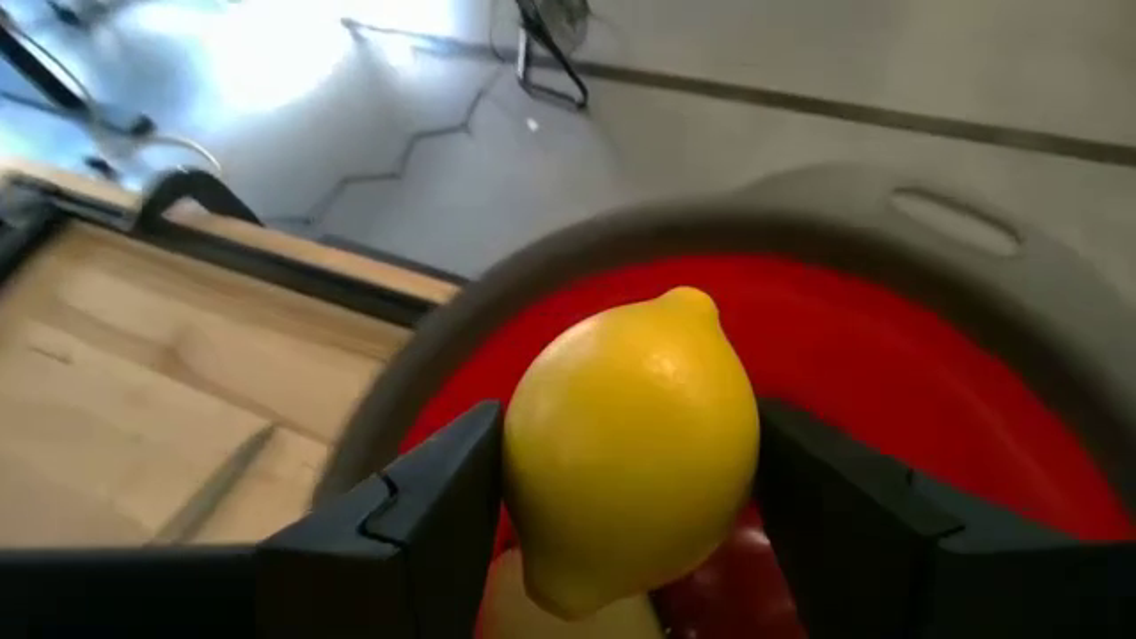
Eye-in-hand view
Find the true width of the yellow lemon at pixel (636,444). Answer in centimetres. ~4.2 cm
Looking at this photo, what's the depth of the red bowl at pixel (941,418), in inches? ~6.0 in
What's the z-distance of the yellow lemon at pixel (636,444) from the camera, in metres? ~0.082 m
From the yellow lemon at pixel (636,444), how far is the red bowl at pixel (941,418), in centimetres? ~11.3 cm
